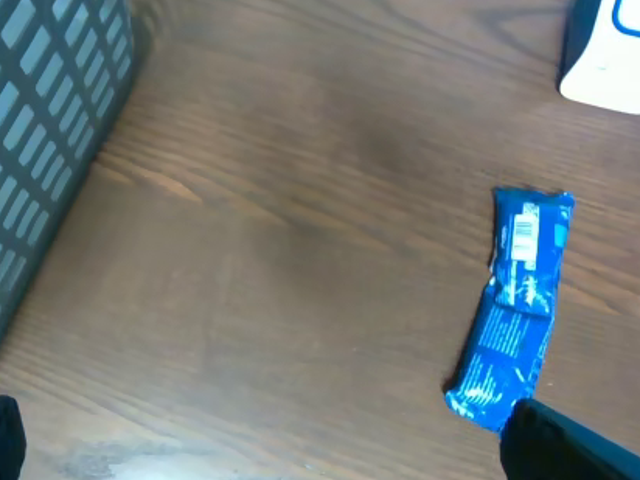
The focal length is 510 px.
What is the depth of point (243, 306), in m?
0.399
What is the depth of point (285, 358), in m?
0.389
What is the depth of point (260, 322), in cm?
39.6
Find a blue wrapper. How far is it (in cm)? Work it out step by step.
Pixel: (516, 311)
Endpoints: (483, 426), (540, 192)
Span in pixels = sqrt((540 - 483)**2 + (426 - 192)**2) = 241 px
Actual span ~ 19.0 cm
Depth = focal length * actual span / span in pixels = 510 * 19.0 / 241 = 40.2 cm
